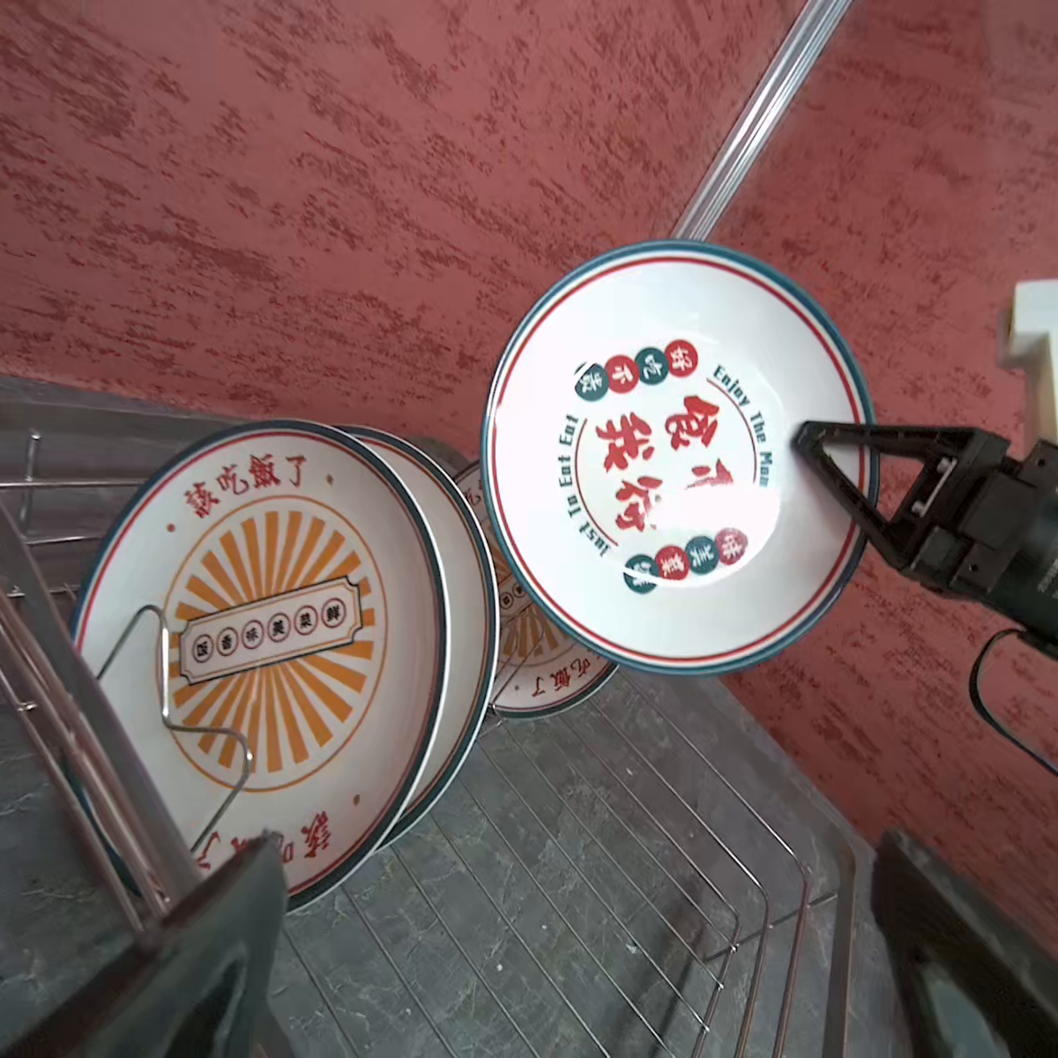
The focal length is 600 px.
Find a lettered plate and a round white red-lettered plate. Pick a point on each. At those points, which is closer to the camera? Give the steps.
Lettered plate: at (553, 674), depth ≈ 38.9 cm
Round white red-lettered plate: at (682, 545), depth ≈ 30.3 cm
Comparison: 30.3 < 38.9
Answer: round white red-lettered plate
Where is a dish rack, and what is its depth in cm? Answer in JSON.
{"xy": [612, 901], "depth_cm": 37.5}
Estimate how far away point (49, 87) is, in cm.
36.9
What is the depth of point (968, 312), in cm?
66.4
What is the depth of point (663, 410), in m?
0.31
